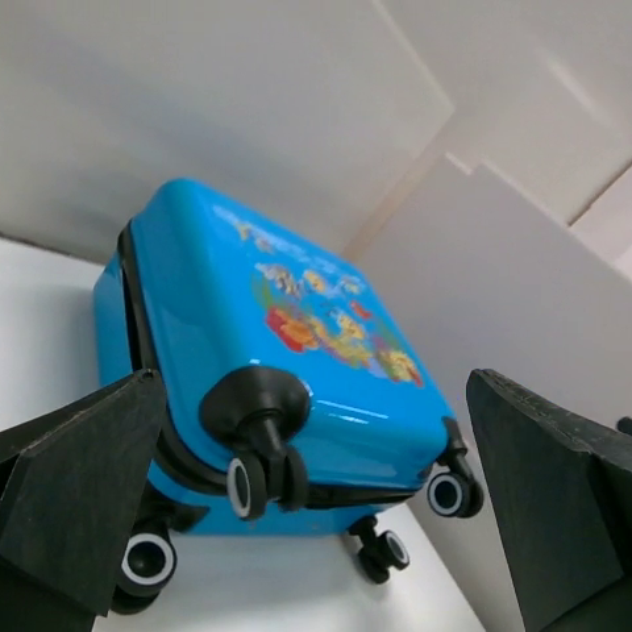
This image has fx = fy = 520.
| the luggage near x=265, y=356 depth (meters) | 0.467 |
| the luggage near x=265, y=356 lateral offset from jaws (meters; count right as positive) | -0.056 |
